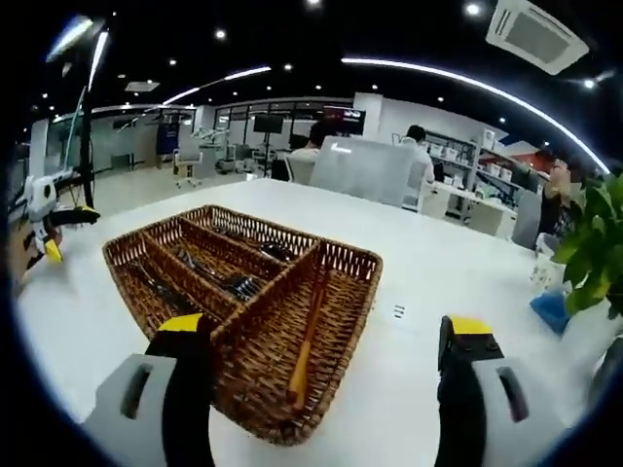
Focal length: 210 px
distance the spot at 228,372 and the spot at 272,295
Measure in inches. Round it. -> 4 inches
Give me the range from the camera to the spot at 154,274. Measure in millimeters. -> 219 millimeters
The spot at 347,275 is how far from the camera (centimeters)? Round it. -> 30 centimeters
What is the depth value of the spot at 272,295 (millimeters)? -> 202 millimeters
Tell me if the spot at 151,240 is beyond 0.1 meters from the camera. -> Yep
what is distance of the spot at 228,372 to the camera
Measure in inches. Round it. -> 5 inches
